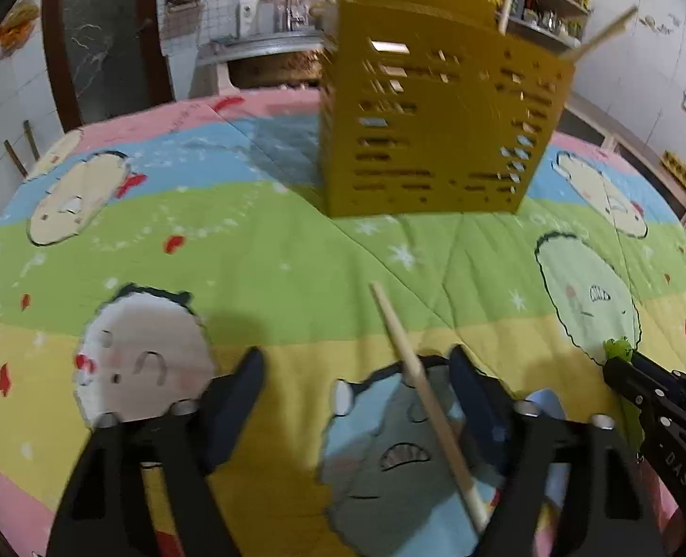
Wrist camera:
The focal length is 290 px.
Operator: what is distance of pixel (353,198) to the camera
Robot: 17.1 centimetres, roughly.
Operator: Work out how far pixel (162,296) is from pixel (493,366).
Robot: I'd say 17.4 centimetres.
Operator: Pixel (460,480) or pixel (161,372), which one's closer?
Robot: Going with pixel (460,480).
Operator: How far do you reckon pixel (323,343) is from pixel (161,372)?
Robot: They're about 8.0 centimetres apart.
